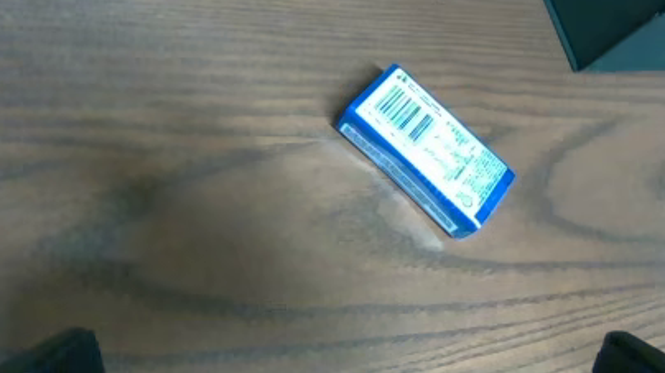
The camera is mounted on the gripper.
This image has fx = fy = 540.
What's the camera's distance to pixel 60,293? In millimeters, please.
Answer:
about 185 millimeters
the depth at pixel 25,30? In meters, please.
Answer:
about 0.212 meters
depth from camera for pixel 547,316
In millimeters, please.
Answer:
about 247 millimeters
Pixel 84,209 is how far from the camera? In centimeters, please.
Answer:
about 19.7 centimeters
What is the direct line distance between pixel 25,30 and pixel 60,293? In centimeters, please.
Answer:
about 10.7 centimeters
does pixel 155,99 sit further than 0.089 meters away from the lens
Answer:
yes
